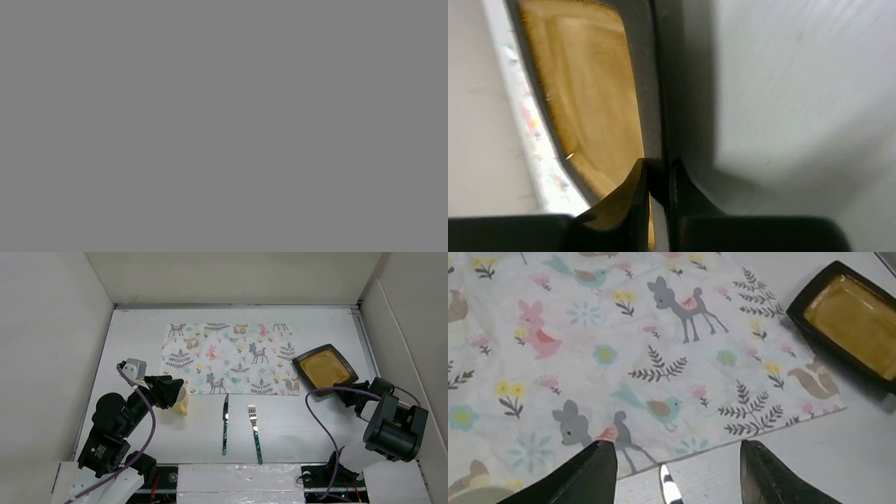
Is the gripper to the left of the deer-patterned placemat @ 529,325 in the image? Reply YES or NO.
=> NO
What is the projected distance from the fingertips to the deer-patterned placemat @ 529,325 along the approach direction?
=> 30 centimeters
